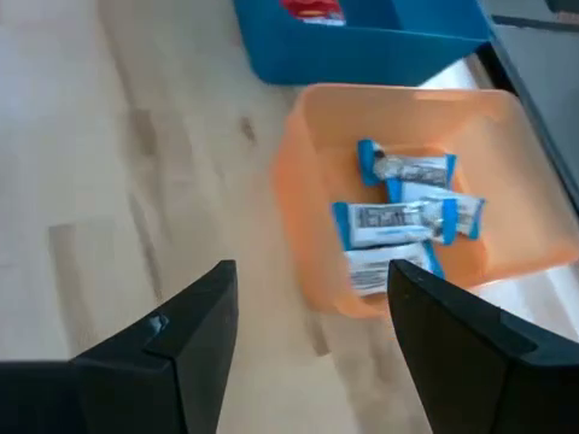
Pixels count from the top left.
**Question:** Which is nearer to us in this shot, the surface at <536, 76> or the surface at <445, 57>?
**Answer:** surface at <445, 57>

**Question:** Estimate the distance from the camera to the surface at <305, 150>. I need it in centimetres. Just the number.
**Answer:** 20.0

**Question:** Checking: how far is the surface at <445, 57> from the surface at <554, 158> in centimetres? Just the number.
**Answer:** 15.7

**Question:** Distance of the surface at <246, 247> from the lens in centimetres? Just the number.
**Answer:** 23.6

